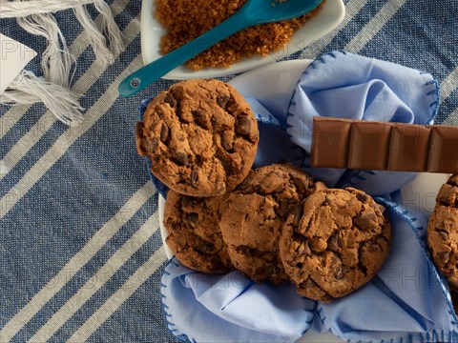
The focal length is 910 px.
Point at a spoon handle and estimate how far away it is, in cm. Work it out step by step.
Location: (180, 55)
Edge pixels: (119, 91), (245, 17)
Span in the image = √((245 - 119)² + (91 - 17)²) = 146 px
Real span ≈ 8.6 cm
Distance = focal length · real span / span in the image = 910 · 8.6 / 146 = 53.6 cm
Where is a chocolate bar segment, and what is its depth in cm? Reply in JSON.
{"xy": [387, 146], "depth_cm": 49.4}
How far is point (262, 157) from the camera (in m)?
0.52
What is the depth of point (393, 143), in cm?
49.4
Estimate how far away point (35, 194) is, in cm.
58.4
